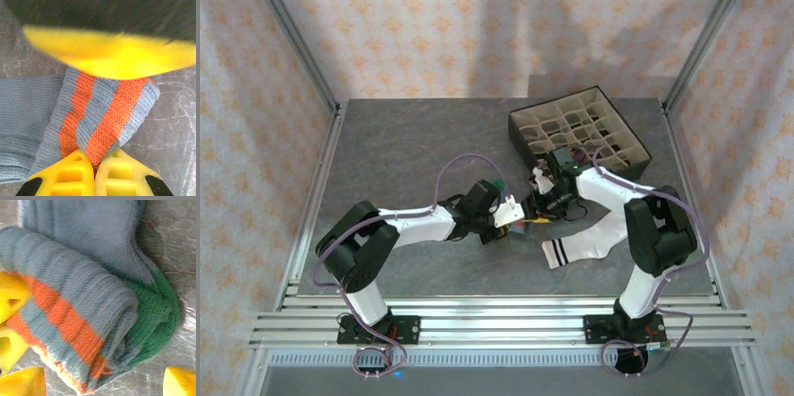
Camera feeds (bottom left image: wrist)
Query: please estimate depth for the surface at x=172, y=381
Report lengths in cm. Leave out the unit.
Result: 8.3
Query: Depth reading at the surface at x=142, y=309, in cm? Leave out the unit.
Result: 11.3
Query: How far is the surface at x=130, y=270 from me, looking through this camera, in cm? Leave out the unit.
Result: 12.2
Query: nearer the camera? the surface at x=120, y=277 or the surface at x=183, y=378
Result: surface at x=183, y=378
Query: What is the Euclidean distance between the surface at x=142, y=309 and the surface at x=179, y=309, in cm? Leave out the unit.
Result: 1.9
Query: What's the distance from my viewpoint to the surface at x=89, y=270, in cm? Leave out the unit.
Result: 10.8
